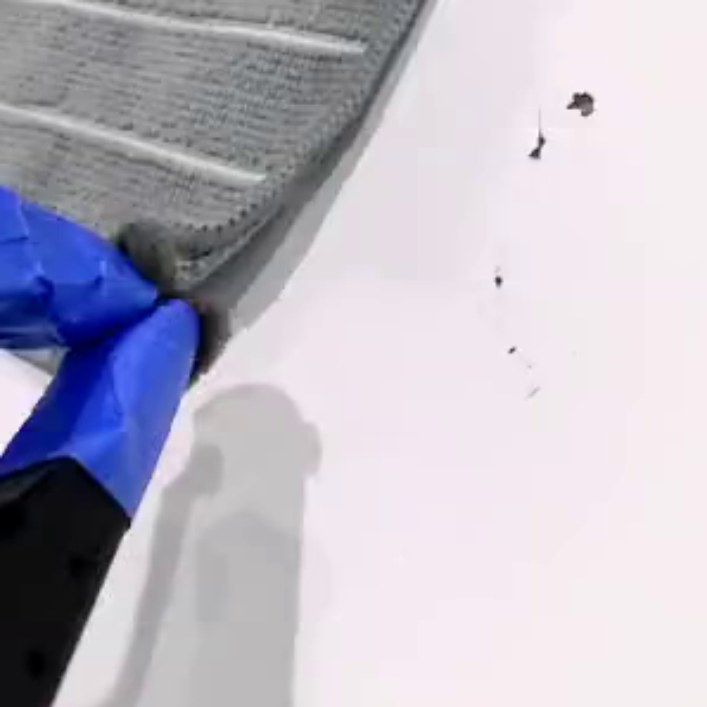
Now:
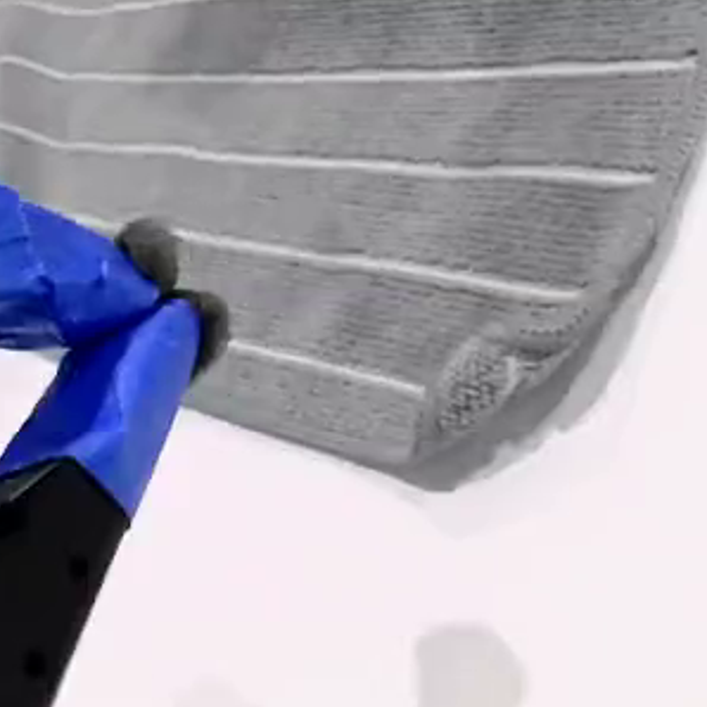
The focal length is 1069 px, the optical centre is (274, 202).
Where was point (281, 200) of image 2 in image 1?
out of view
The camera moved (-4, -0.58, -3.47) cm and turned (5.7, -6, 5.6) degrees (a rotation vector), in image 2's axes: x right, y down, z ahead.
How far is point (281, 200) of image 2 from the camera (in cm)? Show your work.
In image 1: out of view, so can't triangulate
Estimated depth ≈ 26.2 cm
